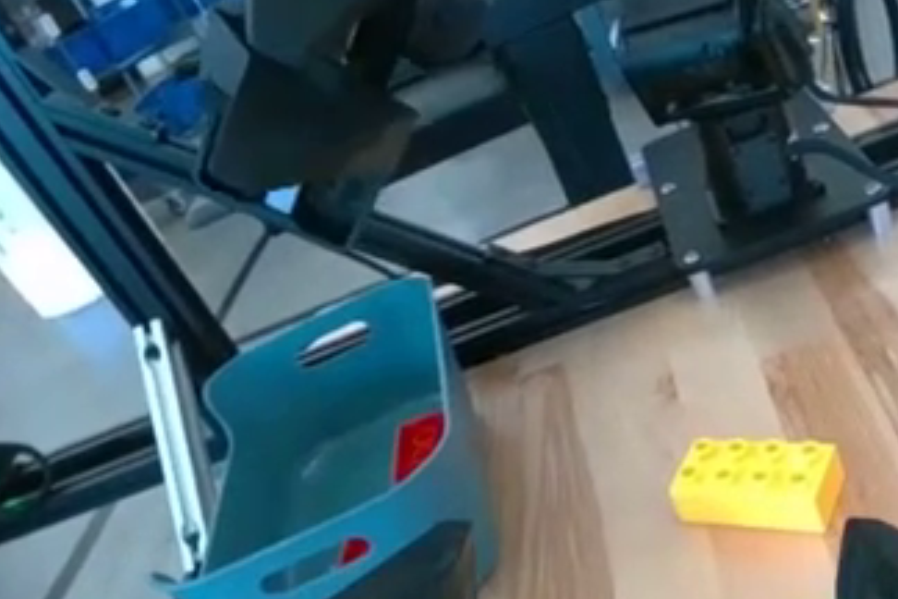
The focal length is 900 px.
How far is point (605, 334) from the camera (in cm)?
53.6
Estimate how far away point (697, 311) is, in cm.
51.5
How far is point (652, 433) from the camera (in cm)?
44.6
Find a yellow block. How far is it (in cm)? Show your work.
Pixel: (752, 483)
Endpoints: (674, 481), (841, 487)
Size in the image = √((841 - 674)² + (487 - 481)²) = 167 px
True size ≈ 6.8 cm
Depth = focal length · true size / size in the image = 900 · 6.8 / 167 = 36.6 cm
